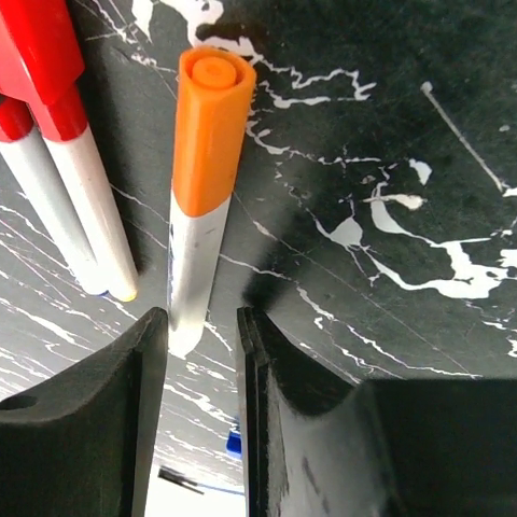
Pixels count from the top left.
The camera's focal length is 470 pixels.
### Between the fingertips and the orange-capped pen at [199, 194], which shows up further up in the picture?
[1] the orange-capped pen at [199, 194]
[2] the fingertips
1

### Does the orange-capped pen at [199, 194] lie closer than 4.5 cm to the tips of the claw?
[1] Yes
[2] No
2

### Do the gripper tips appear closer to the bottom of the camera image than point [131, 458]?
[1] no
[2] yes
1

